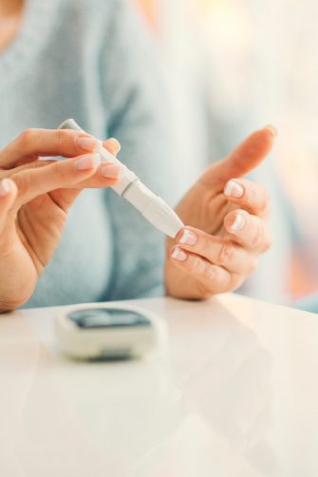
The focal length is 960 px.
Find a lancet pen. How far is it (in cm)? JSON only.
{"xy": [139, 193], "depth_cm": 66.1}
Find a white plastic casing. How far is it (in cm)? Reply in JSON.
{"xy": [107, 335], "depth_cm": 56.6}
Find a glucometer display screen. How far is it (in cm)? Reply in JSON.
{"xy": [107, 318], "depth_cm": 57.2}
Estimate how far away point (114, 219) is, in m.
0.956
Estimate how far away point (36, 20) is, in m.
0.946
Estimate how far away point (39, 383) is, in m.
0.548
